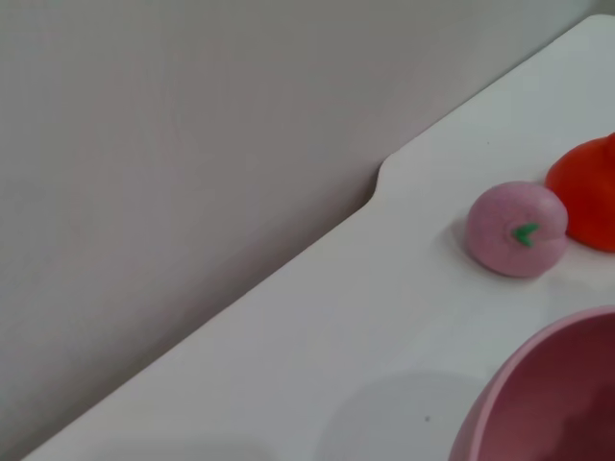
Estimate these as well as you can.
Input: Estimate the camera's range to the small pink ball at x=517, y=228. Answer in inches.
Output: ~15.0 inches
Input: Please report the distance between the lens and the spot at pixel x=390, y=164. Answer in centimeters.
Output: ~46.9 centimeters
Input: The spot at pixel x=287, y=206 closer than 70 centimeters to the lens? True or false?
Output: True
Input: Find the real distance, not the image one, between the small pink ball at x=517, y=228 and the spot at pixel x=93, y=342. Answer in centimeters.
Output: ~26.9 centimeters
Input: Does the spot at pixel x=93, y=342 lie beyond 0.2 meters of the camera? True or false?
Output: True
